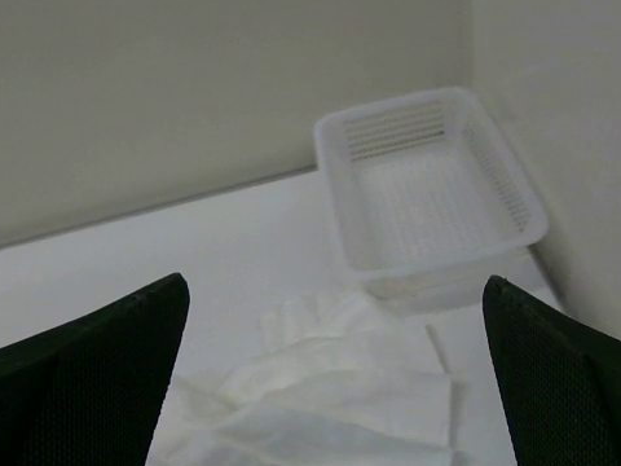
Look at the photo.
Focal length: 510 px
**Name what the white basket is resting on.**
A white tabletop

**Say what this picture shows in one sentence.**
A gripper's two dark jaws reach over a white surface holding a crumpled white cloth and an empty white plastic basket.

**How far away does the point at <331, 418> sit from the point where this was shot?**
0.545 metres

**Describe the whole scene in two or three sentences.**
A dimly lit white surface is bordered by plain pale walls or panels at the back and right. An empty white perforated basket sits toward the back right, with a rumpled white cloth in front of it. Two dark gripper jaws come in from the lower left and lower right.

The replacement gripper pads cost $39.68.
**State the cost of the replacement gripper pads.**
$39.68

